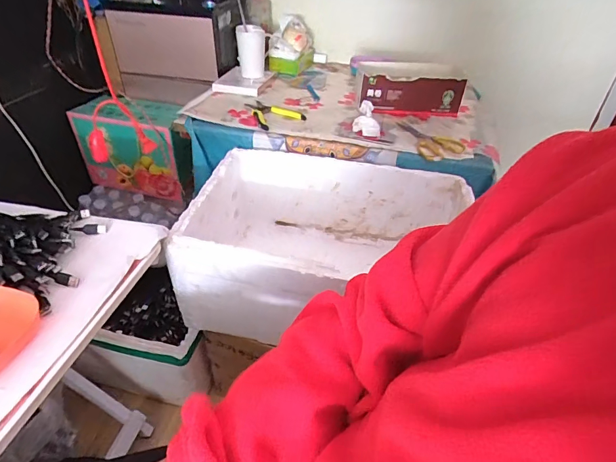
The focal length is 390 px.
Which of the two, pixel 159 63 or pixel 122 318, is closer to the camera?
pixel 122 318

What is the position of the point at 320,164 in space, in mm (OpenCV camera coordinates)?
(27, -148, 863)

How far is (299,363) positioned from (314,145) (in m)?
0.603

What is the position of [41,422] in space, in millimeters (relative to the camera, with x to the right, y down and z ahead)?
(-398, 287, 581)

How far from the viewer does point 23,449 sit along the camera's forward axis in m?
0.560

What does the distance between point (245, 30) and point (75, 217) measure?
74.0 cm

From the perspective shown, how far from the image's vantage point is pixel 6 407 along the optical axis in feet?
1.282

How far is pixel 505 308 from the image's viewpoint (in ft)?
0.675

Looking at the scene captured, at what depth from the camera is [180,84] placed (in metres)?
1.116

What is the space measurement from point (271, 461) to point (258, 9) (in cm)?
122.0

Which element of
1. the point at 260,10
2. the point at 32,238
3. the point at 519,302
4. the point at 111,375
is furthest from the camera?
the point at 260,10

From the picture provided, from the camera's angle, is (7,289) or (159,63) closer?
(7,289)

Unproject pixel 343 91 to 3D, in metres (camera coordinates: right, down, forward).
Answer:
(0.101, -0.395, 1.099)

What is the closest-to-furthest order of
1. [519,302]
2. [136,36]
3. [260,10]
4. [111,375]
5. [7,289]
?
1. [519,302]
2. [7,289]
3. [111,375]
4. [136,36]
5. [260,10]

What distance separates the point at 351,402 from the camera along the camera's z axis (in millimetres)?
338

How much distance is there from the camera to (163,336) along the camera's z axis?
2.907 ft

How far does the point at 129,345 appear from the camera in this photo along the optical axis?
800 mm

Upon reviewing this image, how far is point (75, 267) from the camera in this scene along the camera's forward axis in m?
0.543

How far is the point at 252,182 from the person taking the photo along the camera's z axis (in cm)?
90.7

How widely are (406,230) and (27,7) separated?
1051 mm

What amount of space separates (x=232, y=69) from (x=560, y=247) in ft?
3.551

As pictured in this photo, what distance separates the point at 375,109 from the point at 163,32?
602 millimetres
